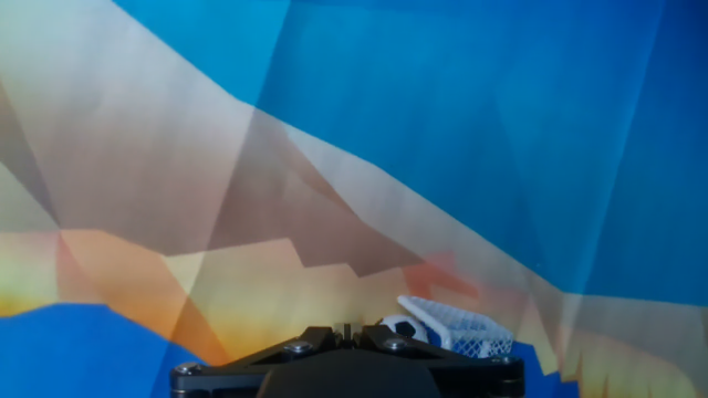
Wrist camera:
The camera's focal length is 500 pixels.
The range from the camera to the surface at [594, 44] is 30.1 centimetres.
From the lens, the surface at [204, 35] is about 23.2 centimetres away.
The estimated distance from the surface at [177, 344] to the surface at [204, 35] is 14.5 centimetres.
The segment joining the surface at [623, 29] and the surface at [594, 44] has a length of 2.4 centimetres.
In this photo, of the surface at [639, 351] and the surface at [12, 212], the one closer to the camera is the surface at [12, 212].
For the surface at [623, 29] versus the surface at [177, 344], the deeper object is the surface at [623, 29].
